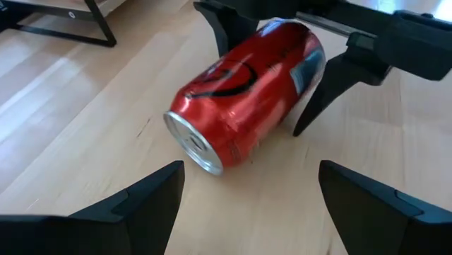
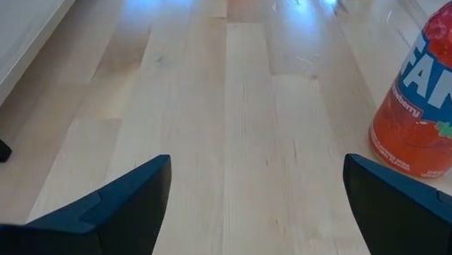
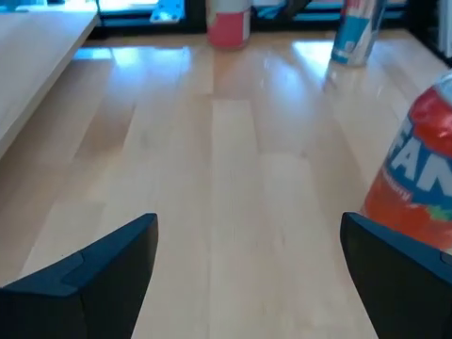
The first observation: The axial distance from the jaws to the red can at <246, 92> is thirty-six millimetres.
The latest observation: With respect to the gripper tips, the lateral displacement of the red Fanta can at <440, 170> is one hundred nine millimetres to the right.
